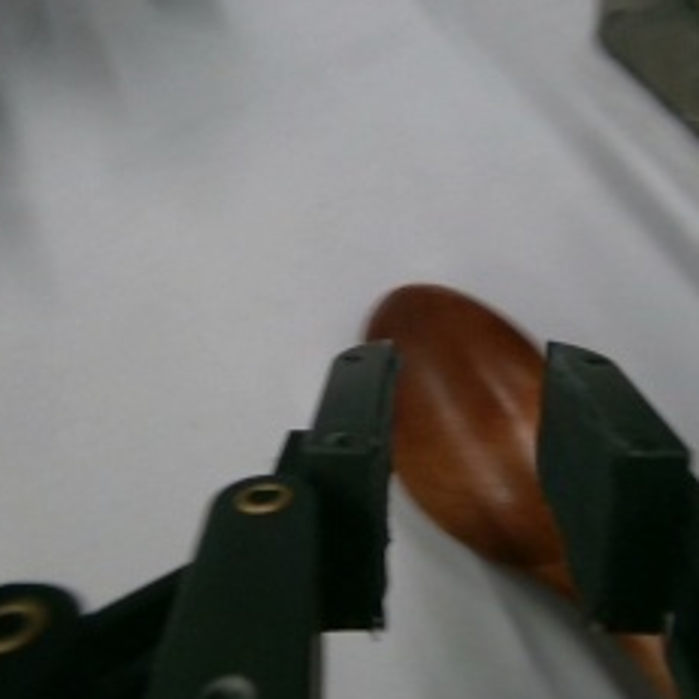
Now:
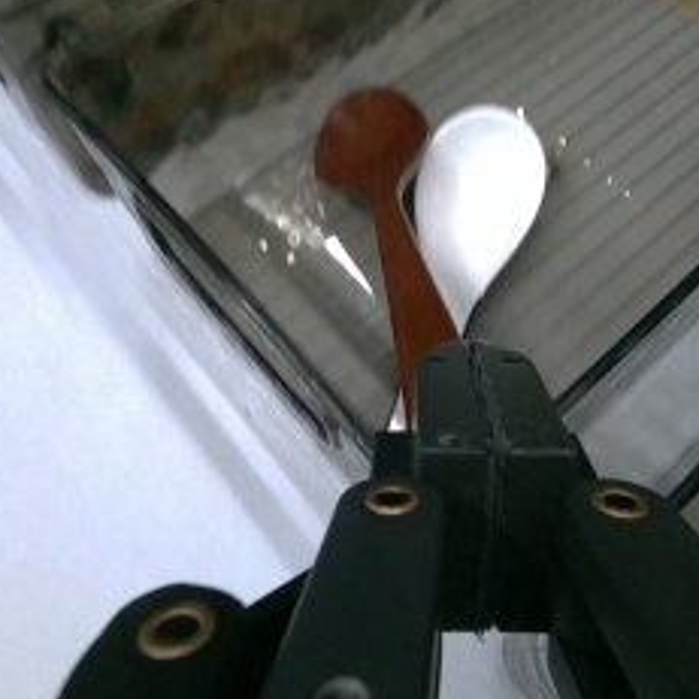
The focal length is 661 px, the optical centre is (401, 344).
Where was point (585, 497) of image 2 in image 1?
on the gripper
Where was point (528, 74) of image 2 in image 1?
out of view
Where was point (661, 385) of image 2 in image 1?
out of view
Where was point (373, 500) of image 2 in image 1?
on the gripper
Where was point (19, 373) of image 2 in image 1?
[435, 143]
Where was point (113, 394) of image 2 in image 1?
[547, 178]
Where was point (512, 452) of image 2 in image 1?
on the gripper
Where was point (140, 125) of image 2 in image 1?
out of view
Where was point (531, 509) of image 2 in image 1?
on the gripper
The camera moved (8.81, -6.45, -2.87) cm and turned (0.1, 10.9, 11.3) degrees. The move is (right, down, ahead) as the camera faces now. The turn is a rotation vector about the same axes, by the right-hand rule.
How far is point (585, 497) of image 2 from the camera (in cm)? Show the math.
In image 1: it moves with the camera, so can't triangulate
Depth ~ 7.5 cm
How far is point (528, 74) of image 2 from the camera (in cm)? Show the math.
In image 1: out of view, so can't triangulate
Depth ~ 26.7 cm
